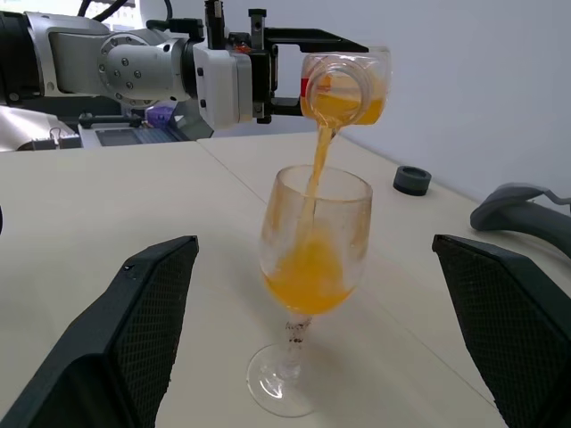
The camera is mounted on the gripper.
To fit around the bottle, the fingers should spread 59 mm.
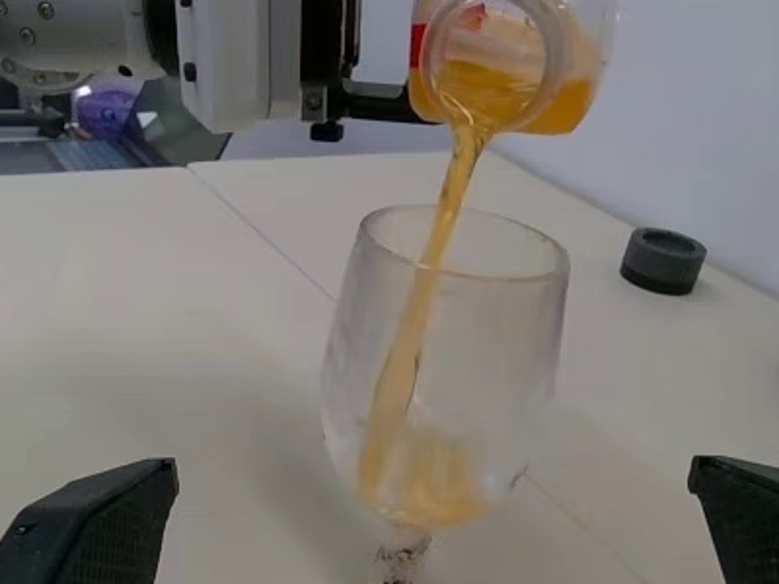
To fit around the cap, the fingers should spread 61 mm.
